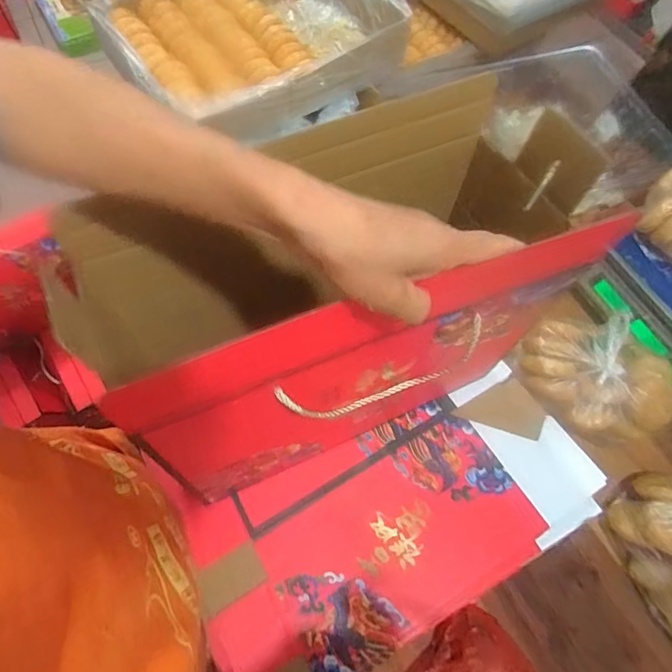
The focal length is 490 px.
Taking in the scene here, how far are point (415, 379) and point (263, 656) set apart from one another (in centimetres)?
28.5

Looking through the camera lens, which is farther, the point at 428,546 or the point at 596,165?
the point at 428,546

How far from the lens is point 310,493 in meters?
0.528

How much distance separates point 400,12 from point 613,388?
2.151ft

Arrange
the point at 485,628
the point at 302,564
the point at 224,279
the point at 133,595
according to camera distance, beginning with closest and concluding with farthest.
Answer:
the point at 133,595 → the point at 224,279 → the point at 302,564 → the point at 485,628

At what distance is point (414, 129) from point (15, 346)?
44.82 inches

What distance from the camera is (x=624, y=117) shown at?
0.901 meters

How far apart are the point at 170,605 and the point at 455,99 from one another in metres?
0.416

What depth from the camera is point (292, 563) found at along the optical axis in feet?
1.643

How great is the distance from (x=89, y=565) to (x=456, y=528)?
37.2 centimetres

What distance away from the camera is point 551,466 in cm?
55.5

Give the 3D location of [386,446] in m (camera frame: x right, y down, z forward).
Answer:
(0.052, 0.117, 0.556)

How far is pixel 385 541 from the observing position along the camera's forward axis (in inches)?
20.25

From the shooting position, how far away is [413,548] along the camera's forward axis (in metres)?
0.514

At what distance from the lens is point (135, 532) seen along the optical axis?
0.348 meters

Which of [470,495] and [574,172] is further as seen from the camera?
[470,495]

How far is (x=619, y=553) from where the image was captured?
70.9 centimetres

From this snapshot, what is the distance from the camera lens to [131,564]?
12.42 inches

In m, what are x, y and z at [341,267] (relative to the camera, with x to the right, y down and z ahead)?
(0.002, -0.035, 0.239)

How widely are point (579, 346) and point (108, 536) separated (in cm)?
60.6

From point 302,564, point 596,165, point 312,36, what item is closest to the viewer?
point 596,165

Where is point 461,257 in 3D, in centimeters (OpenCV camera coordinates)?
(6.6, -4.3, 26.1)
